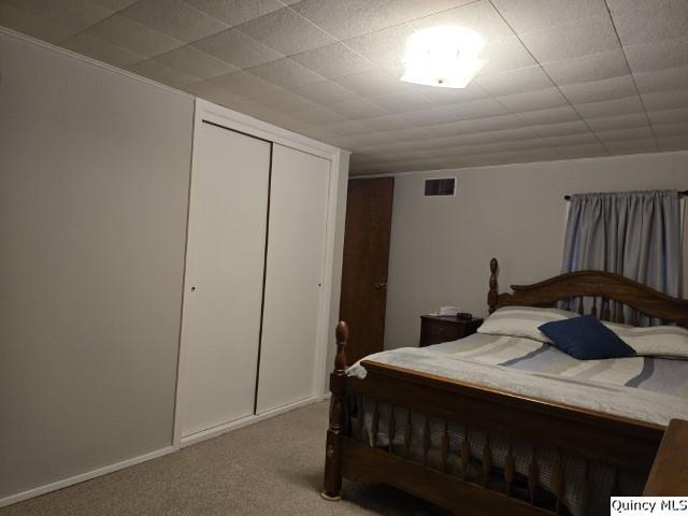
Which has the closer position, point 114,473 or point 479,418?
point 479,418

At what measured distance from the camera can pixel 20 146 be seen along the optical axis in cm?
209

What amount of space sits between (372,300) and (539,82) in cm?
306

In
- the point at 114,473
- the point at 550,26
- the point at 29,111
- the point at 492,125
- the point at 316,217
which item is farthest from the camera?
the point at 316,217

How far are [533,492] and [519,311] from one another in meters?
1.96

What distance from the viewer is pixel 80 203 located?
2307mm

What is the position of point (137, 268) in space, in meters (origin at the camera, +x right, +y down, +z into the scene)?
(-1.16, 0.06, 2.57)

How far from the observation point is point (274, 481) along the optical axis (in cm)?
251

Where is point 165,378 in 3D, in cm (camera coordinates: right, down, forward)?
(-108, 73, 276)

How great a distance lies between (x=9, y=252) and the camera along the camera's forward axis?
209cm

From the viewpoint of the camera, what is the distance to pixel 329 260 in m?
3.93

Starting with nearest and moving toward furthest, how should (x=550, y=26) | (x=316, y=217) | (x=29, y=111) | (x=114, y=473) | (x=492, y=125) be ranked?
(x=550, y=26) < (x=29, y=111) < (x=114, y=473) < (x=492, y=125) < (x=316, y=217)

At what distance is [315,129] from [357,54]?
1334 millimetres

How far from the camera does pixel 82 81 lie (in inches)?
90.0

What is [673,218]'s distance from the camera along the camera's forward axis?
11.0 ft

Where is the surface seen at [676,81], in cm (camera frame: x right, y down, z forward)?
(153, -82, 211)

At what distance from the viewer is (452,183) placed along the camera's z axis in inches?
176

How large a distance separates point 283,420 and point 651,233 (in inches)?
122

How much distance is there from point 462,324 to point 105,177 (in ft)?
9.35

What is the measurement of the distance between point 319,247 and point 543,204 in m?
1.96

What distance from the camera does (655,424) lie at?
61.4 inches

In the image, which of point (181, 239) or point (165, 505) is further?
point (181, 239)

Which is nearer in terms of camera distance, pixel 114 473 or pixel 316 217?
pixel 114 473
